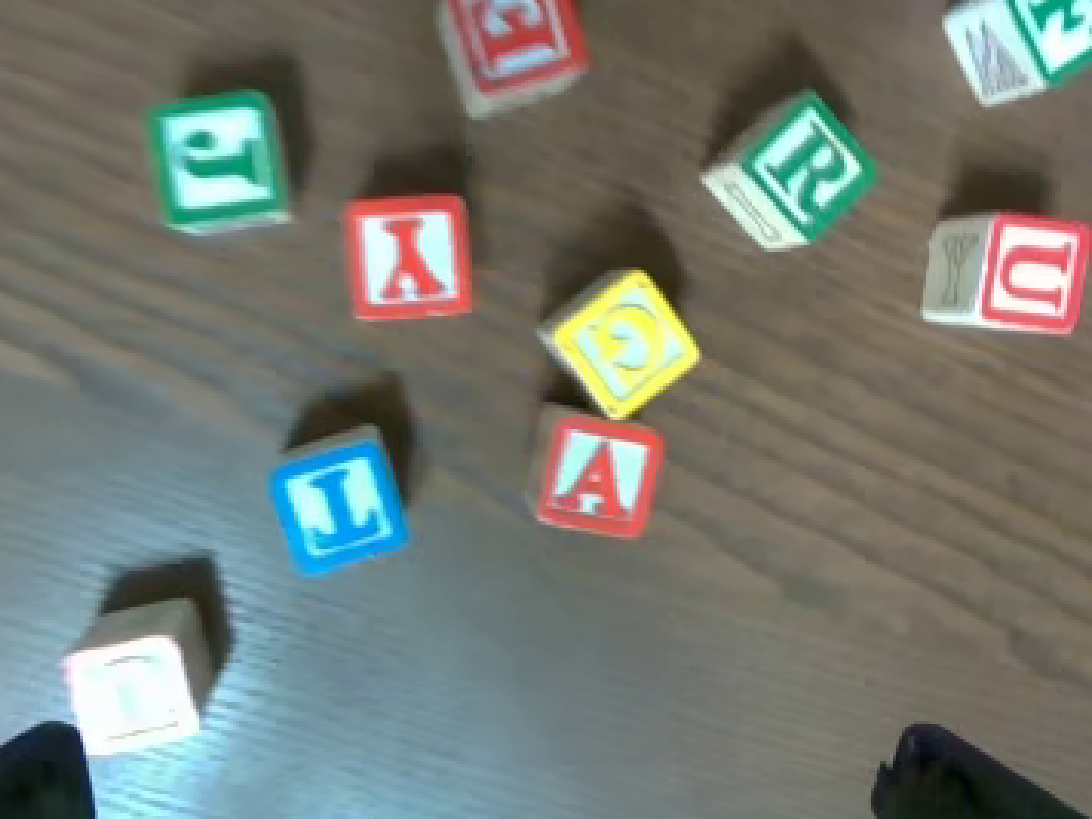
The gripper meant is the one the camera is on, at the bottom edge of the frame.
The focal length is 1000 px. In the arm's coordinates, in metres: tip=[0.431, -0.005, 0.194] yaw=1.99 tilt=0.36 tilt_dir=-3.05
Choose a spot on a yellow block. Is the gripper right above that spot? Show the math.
Yellow block: at (627, 348)
Going straight down, the gripper lands at: (396, 484)
Error right in the image: about 0.061 m
Error up in the image: about 0.036 m
Image right, in the arm's axes = (cos(yaw), sin(yaw)) = (cos(1.99), sin(1.99)) = (-0.407, 0.913)
Image up, in the arm's axes = (-sin(yaw), cos(yaw)) = (-0.913, -0.407)
Move = error right * image right + error up * image up = 0.061 * (-0.407, 0.913) + 0.036 * (-0.913, -0.407) = (-0.058, 0.041) m
Target = tip + move = (0.431, -0.005) + (-0.058, 0.041) = (0.373, 0.036) m
Length of the move = sqrt((-0.058)^2 + 0.041^2) = 0.071 m
Lined up (within 0.02 m)? 0.071 >= 0.02, so no
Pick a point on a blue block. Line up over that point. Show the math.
Blue block: at (332, 489)
Going straight down, the gripper lands at: (396, 484)
Error right in the image: about -0.017 m
Error up in the image: about -0.001 m
Image right, in the arm's axes = (cos(yaw), sin(yaw)) = (cos(1.99), sin(1.99)) = (-0.407, 0.913)
Image up, in the arm's axes = (-sin(yaw), cos(yaw)) = (-0.913, -0.407)
Move = error right * image right + error up * image up = -0.017 * (-0.407, 0.913) + (-0.001) * (-0.913, -0.407) = (0.008, -0.015) m
Target = tip + move = (0.431, -0.005) + (0.008, -0.015) = (0.439, -0.020) m
Length of the move = sqrt(0.008^2 + (-0.015)^2) = 0.017 m
Lined up already (within 0.02 m)? 0.017 < 0.02, so yes
